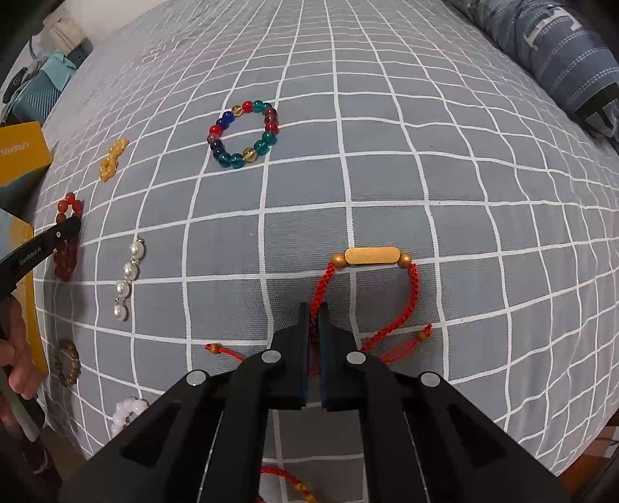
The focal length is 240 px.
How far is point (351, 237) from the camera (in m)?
0.13
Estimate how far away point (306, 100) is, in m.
0.17
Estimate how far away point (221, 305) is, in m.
0.12
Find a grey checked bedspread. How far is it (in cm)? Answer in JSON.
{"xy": [418, 140], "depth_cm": 14.7}
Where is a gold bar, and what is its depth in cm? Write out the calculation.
Position in the image: (383, 254)
Endpoints: (344, 256), (400, 255)
Size in pixels = sqrt((400 - 344)**2 + (256 - 255)**2) = 56 px
True size ~ 3.0 cm
Depth = focal length * true size / size in pixels = 240 * 3.0 / 56 = 12.9 cm
